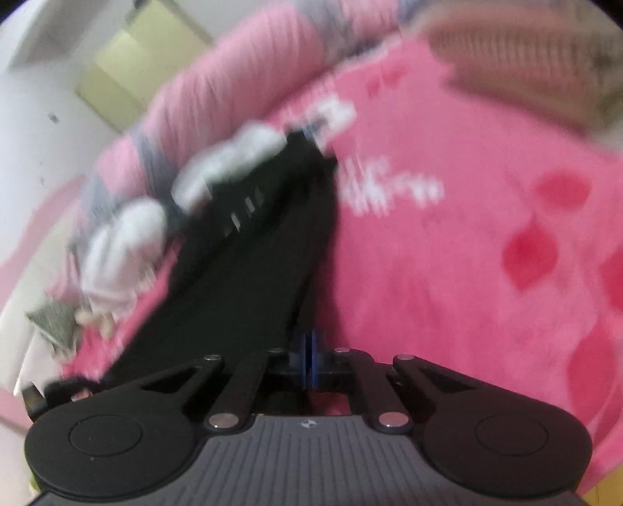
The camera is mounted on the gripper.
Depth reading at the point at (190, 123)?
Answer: approximately 26.7in
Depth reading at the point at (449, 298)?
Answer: approximately 6.8in
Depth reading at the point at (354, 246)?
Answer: approximately 10.3in
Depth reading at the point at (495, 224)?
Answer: approximately 7.1in
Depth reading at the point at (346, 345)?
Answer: approximately 8.1in
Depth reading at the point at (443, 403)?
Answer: approximately 2.4in
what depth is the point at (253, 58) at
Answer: approximately 23.9in
